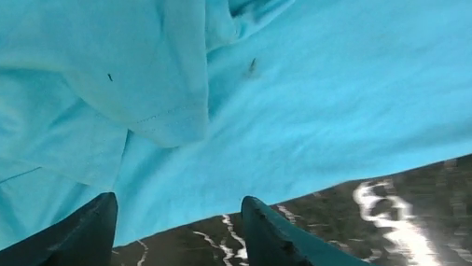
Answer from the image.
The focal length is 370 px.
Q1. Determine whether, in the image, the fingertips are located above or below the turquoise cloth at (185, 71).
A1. Below.

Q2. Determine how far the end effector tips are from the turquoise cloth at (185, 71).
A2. 7.3 centimeters.

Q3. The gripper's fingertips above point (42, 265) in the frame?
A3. Yes.

